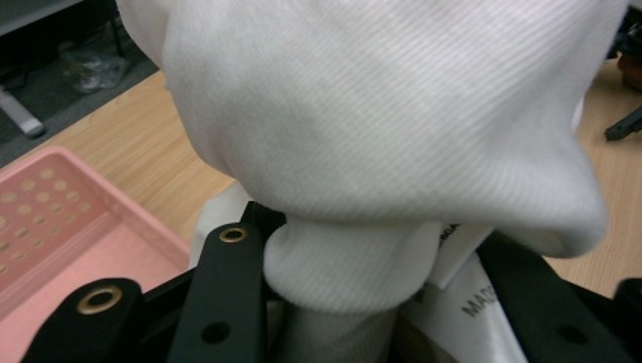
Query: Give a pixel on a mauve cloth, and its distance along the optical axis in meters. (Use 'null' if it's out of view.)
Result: null
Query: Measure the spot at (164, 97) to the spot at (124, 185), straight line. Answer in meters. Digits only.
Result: 0.148
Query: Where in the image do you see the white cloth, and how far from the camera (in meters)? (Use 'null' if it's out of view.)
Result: (377, 135), 0.049 meters
